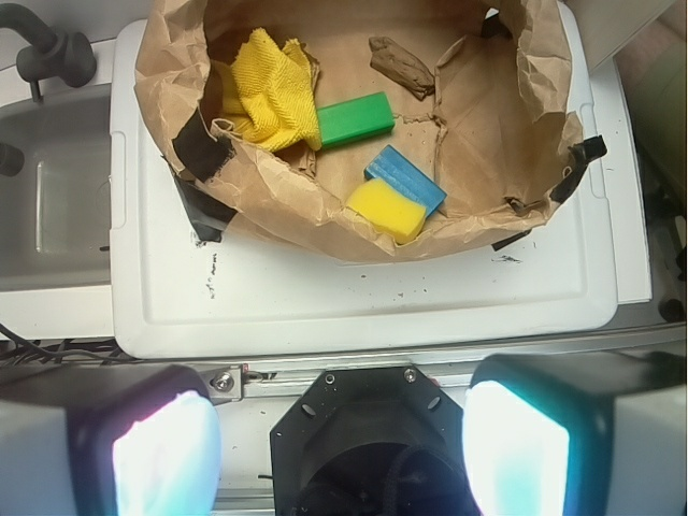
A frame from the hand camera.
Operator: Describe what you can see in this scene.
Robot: An open brown paper bag, held with pieces of black tape, sits on a white plastic surface and holds a yellow cloth, a green block and a blue and yellow sponge-like pair of items. A grey sink with a dark faucet is on the left. Parts of the gripper, with two brightly glowing pads, are at the bottom.
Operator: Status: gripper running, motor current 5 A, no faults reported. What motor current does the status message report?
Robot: The status message reports a motor current of 5 A.
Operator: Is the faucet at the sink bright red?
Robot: No, it's dark grey.
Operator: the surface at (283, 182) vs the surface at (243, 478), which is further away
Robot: The surface at (243, 478).
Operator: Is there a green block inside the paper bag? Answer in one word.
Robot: Yes
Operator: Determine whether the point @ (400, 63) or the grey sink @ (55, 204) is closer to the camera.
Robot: The point @ (400, 63).
